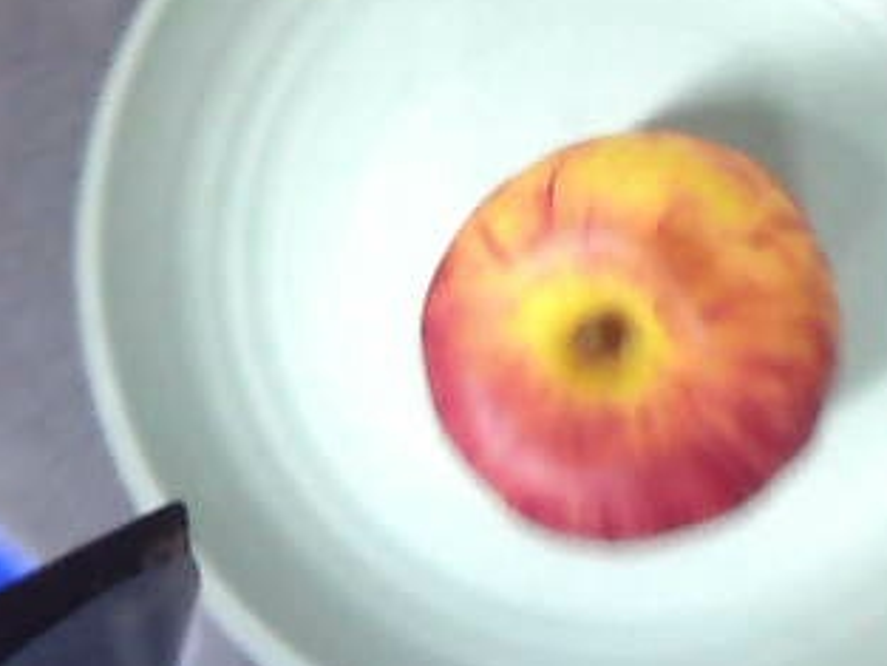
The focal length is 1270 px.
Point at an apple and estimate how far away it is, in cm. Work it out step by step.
Position in the image: (633, 310)
Opposite edges: (445, 429), (817, 243)
Size in pixels = sqrt((817 - 445)**2 + (429 - 243)**2) = 416 px
Actual size ~ 6.7 cm
Distance from the camera = focal length * actual size / size in pixels = 1270 * 6.7 / 416 = 20.5 cm
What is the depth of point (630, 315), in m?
0.20
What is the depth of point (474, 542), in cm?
26.7
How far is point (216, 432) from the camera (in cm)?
25.9
